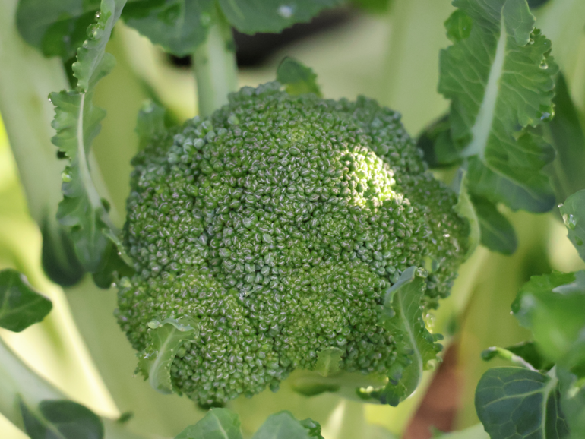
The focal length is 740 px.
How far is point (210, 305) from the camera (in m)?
0.238
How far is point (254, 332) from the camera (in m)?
0.238
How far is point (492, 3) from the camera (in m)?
0.221
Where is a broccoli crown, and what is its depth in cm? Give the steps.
Pixel: (280, 238)
Edge pixels: (116, 311), (425, 172)
Size in pixels = √((425 - 116)² + (311 - 172)²) = 339 px
Actual size ≈ 11.0 cm
Depth = focal length · actual size / size in pixels = 740 · 11.0 / 339 = 24.0 cm
